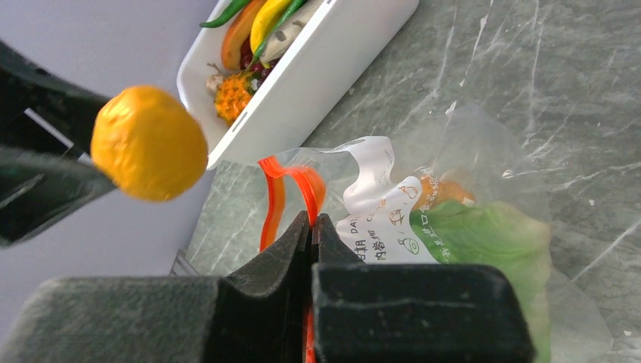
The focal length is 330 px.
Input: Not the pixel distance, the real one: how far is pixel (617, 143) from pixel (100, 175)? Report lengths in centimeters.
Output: 40.5 cm
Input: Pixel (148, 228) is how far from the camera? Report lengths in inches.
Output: 28.1 in
